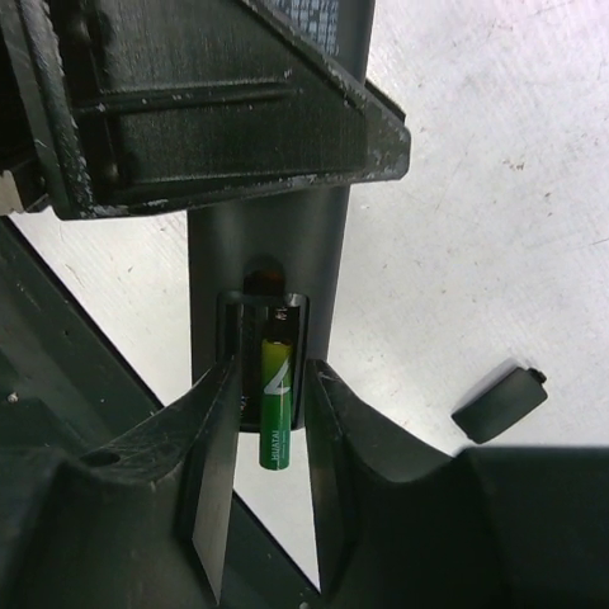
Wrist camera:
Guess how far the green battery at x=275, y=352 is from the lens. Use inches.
approx. 6.1 inches

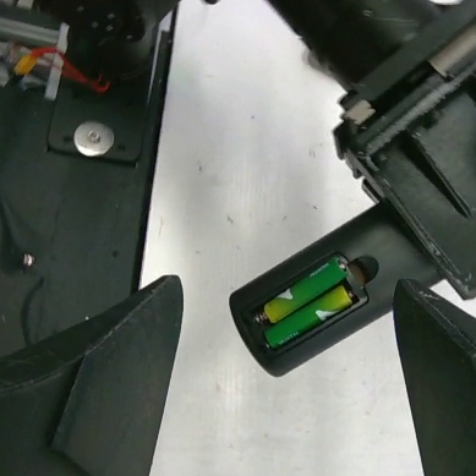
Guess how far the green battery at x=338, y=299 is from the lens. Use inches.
approx. 8.6 inches

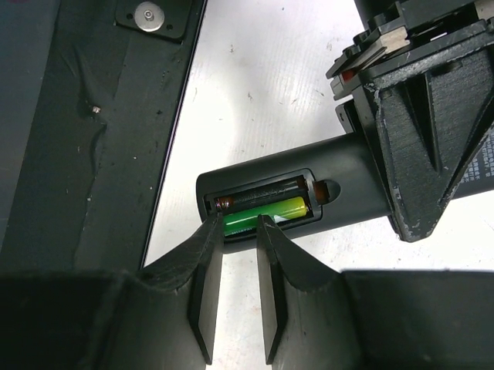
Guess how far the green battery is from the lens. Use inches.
approx. 5.9 inches

